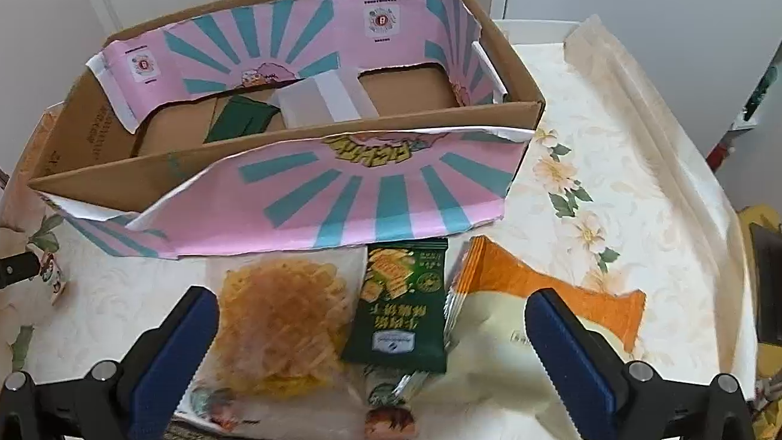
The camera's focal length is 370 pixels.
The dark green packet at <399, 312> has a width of 0.048m.
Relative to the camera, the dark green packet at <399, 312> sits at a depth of 0.187m.
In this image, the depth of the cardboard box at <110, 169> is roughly 0.158m.
